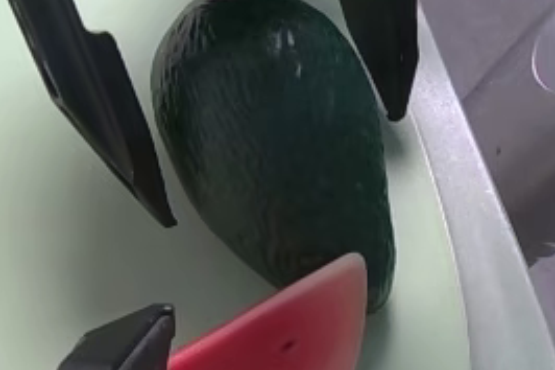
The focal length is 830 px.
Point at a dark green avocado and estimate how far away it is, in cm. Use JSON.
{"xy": [266, 109], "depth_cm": 21.1}
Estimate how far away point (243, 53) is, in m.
0.213
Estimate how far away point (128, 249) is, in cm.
24.3
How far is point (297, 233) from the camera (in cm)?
21.6
